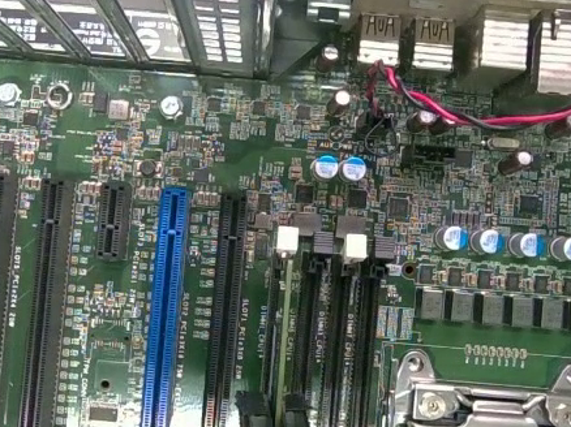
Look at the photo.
Q1. Report the depth value at the green motherboard at column 458, row 175. (Unit: inches) A rough figure will do.
A1. 7

Q2. Tell me which of pixel column 82, row 7 and the silver processor socket at column 498, row 415 sits nearer to the lens.
A2. pixel column 82, row 7

Q3. What's the depth of pixel column 364, row 110 in this frame (inches)? A rough figure will do.
A3. 7

Q4. Tell me how far into the scene pixel column 201, row 55 sits, measured from the camera. (Unit: inches) A rough figure will do.
A4. 6

Q5. Is the camera more than 10 in away from pixel column 403, row 106? Reply YES or NO.
A5. NO

Q6. How far into the scene is pixel column 553, row 106, counting from the camera (inches)? A rough figure will do.
A6. 7

Q7. In this photo, does pixel column 44, row 397 lie less than 4 in from the point the shot was taken from? Reply YES or NO.
A7. NO

